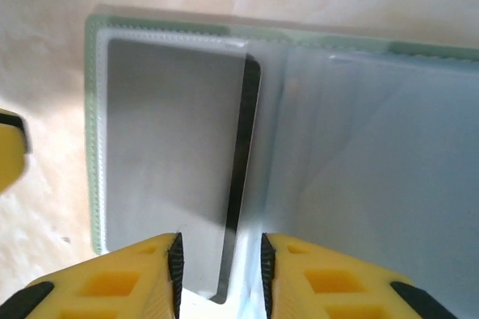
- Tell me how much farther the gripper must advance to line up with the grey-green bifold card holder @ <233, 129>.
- roughly 2.5 cm
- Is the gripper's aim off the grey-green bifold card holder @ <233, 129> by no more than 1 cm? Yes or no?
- no
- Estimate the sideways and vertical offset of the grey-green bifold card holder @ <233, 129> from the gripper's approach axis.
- right 0.4 cm and up 2.7 cm
